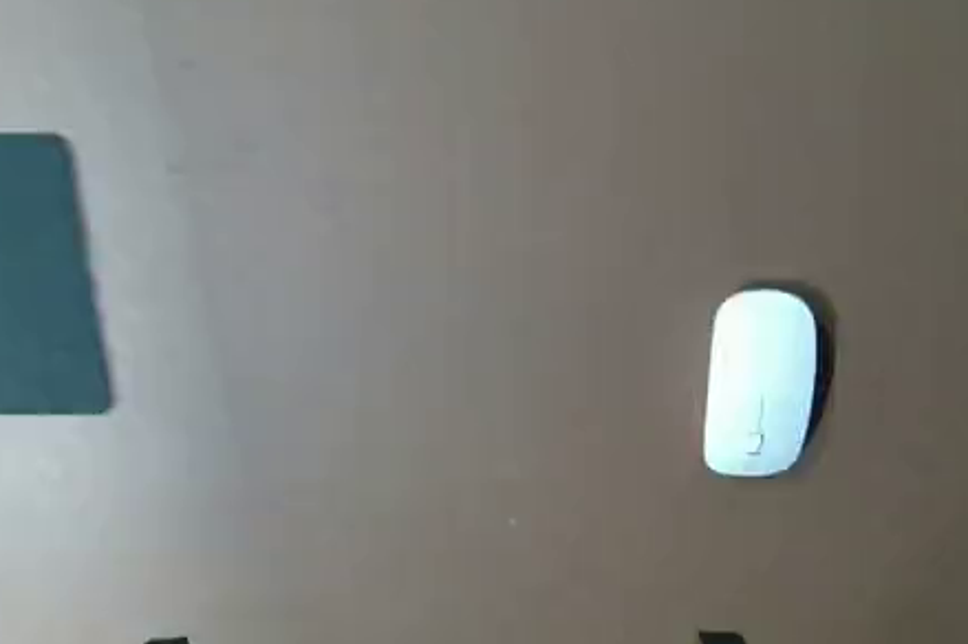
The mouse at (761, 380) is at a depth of 48.9 cm.
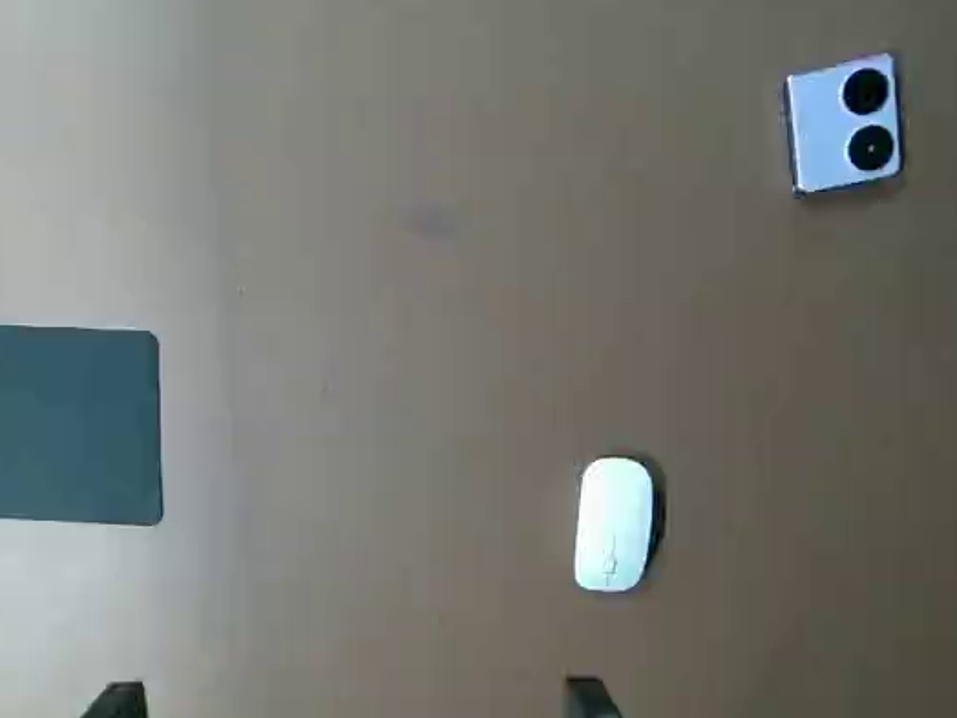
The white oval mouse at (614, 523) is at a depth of 57.0 cm.
